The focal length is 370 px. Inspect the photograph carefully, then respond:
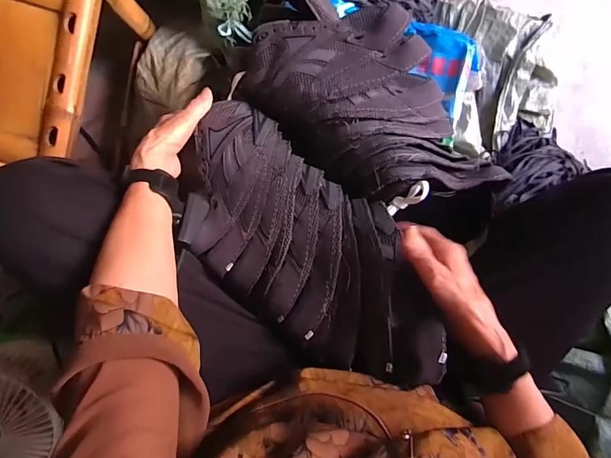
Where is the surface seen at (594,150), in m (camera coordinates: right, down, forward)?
(0.664, -0.179, 0.847)

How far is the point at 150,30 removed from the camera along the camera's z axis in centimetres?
67.5

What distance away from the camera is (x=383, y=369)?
365 mm

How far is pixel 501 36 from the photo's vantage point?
29.57 inches

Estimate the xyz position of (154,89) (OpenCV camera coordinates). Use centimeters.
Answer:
(-27.3, -25.3, 66.8)

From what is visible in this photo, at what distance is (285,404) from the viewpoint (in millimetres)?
361

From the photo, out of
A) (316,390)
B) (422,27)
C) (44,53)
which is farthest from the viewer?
(422,27)

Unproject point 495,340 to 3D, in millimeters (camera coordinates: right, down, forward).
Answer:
(176, 104, 342)

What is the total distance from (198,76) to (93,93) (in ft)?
0.78

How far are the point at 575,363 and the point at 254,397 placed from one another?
608 millimetres

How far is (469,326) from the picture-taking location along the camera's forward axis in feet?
1.14

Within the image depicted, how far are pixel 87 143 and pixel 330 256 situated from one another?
62.4cm

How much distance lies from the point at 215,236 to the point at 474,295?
296mm

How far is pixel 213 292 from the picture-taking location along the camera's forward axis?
44.6cm

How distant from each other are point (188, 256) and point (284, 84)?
0.799 ft

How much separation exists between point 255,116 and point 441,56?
0.35 metres

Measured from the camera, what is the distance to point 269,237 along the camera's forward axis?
17.42 inches

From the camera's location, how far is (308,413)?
13.46 inches

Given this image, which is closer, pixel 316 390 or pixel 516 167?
pixel 316 390

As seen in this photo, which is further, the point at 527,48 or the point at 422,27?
the point at 527,48

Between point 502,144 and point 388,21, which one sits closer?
point 388,21

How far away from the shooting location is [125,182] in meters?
0.38

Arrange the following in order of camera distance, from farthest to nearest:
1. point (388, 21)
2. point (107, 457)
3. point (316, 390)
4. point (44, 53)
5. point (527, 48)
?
point (527, 48) > point (44, 53) > point (388, 21) > point (316, 390) > point (107, 457)
